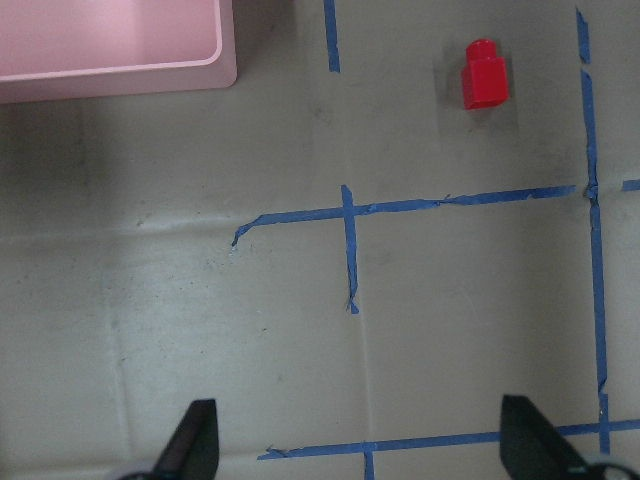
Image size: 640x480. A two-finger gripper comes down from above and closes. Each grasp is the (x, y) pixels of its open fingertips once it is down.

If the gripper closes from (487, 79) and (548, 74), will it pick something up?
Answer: No

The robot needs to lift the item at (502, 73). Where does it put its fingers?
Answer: [[442, 82], [515, 73]]

